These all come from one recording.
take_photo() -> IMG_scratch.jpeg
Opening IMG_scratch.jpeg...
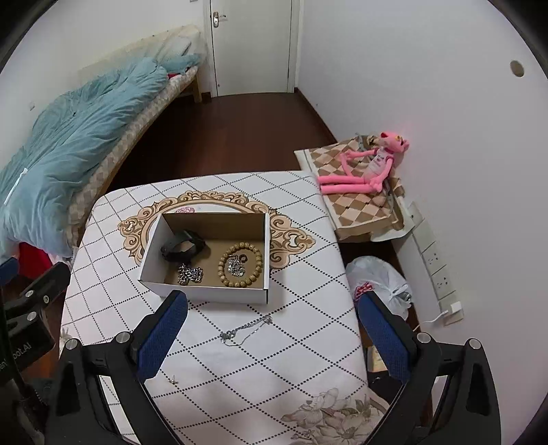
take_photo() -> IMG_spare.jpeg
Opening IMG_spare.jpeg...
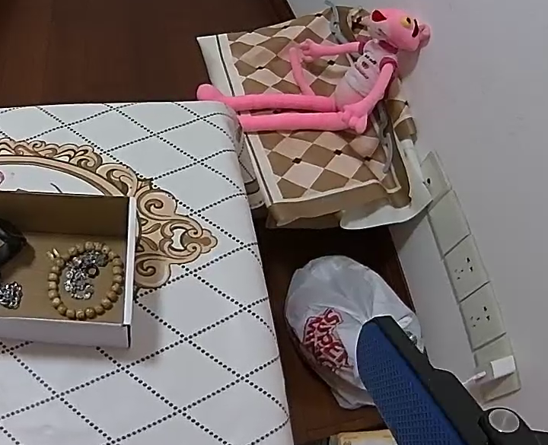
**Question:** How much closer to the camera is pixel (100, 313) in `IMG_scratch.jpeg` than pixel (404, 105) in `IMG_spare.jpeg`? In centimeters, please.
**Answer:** 59.9

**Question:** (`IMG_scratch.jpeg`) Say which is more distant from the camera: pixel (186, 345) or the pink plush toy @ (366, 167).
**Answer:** pink plush toy @ (366, 167)

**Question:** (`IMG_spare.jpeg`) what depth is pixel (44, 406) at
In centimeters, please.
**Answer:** 34.5

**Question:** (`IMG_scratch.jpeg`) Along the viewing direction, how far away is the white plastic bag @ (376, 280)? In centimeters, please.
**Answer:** 62.7

